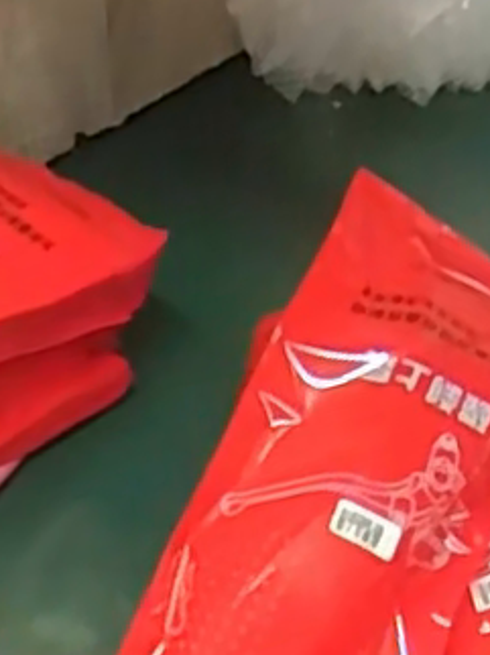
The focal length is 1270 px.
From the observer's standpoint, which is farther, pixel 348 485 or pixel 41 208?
pixel 41 208

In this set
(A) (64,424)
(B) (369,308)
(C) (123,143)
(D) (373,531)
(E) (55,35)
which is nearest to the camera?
(D) (373,531)

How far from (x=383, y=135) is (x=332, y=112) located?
0.042 metres

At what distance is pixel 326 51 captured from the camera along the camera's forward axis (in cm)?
86.0

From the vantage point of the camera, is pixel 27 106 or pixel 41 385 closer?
pixel 41 385

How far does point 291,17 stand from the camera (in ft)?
2.778

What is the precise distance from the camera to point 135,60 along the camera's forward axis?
3.024 feet

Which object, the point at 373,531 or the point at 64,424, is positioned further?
the point at 64,424

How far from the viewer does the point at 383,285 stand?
24.40 inches

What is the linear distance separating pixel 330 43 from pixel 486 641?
442 millimetres

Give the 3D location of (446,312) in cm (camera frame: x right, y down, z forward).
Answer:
(9.8, -0.7, 61.1)

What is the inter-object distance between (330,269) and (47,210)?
176 mm

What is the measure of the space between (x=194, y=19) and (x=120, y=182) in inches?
7.12

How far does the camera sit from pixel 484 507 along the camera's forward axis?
1.935 feet

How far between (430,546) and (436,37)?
0.413 meters

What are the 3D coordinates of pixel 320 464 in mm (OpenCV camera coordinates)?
(33, 61, 561)

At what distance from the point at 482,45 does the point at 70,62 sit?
0.946 ft

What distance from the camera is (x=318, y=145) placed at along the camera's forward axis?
0.903 meters

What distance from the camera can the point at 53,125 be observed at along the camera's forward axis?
849 mm

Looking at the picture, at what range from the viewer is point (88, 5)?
2.492 feet

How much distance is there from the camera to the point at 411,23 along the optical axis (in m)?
0.846

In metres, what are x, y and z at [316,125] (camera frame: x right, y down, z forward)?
(0.051, -0.144, 0.897)

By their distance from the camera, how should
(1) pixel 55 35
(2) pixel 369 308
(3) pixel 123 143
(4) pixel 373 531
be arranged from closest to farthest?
(4) pixel 373 531 < (2) pixel 369 308 < (1) pixel 55 35 < (3) pixel 123 143
